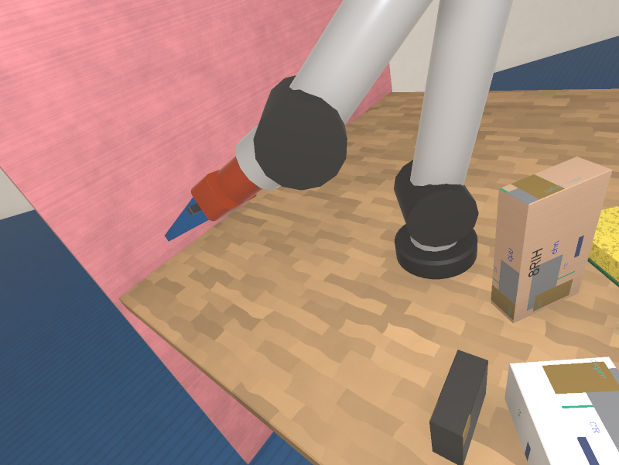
When you look at this photo, can you tell me which of the two, the box at column 459, row 407 or the surface at column 367, row 131, is positioned farther away from the camera that took it?
surface at column 367, row 131
When you look at this picture and think about how far things are from the camera, which would you say is nearer, the surface at column 420, row 202 or the surface at column 470, row 435?
surface at column 470, row 435
camera to the surface at column 508, row 293 distance pls
(Unit: centimetres)
41.6
